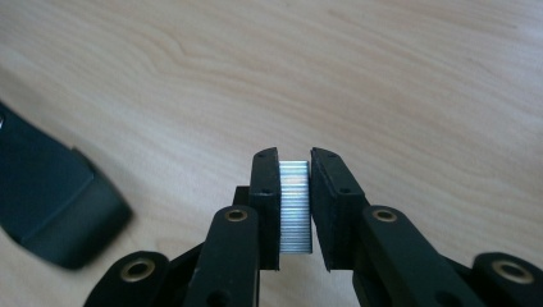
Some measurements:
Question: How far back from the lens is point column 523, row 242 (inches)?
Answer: 5.6

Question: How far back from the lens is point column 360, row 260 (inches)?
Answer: 2.8

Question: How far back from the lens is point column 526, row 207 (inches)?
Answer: 6.0

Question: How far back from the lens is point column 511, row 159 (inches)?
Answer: 6.5

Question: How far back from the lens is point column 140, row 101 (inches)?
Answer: 7.7

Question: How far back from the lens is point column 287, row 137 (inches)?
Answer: 7.0

